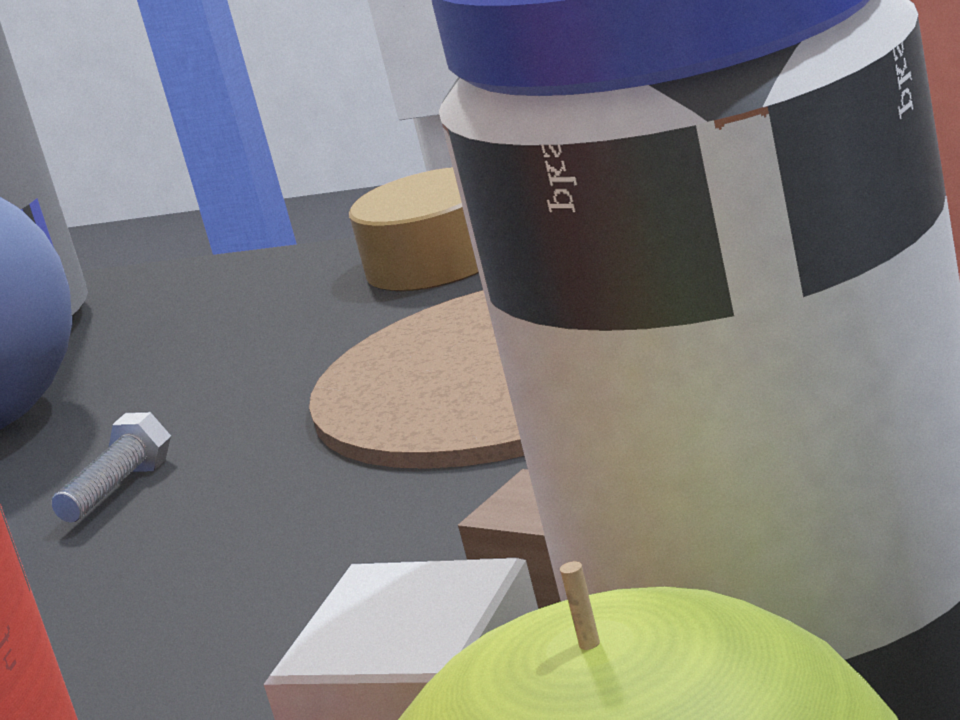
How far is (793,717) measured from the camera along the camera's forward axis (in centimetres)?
22.7

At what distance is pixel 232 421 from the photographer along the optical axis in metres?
0.501

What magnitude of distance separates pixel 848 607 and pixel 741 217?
6.0 cm

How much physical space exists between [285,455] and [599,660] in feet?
0.815

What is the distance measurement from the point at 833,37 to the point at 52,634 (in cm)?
22.2

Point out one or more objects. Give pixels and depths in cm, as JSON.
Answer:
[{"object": "cylinder", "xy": [414, 233], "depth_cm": 54.8}]

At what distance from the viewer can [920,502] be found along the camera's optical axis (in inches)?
11.36

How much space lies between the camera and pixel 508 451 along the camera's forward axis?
44.4 cm

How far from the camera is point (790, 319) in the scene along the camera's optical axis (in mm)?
272

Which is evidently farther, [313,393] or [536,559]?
[313,393]

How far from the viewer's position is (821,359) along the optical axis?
0.275 meters

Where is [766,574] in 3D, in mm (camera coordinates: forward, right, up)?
(285, 40, -30)

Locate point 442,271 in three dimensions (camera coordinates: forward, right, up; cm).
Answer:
(55.2, -1.0, 2.4)

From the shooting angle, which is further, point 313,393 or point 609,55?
point 313,393

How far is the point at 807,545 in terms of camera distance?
11.17 inches

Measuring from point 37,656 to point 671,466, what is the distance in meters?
0.096

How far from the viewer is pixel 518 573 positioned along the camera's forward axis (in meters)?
0.329

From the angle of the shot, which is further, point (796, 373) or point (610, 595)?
point (796, 373)
